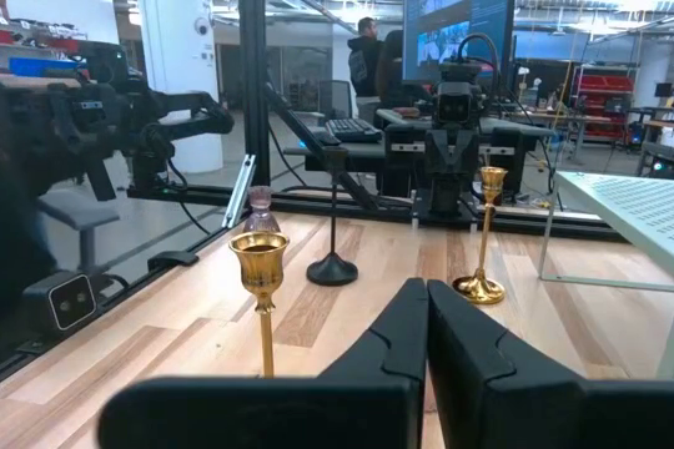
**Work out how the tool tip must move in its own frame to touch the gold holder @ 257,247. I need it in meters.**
In the end effector's own frame, reaching the gold holder @ 257,247 takes a move of 0.086 m left, 0.038 m down and 0.120 m forward.

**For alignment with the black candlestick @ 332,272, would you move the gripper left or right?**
Easy: left.

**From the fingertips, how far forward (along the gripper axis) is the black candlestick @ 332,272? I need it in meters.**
Roughly 0.376 m ahead of the tips.

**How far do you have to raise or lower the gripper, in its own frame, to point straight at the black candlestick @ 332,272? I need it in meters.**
The up/down offset of the black candlestick @ 332,272 from the tool axis, in gripper coordinates, is 0.185 m down.

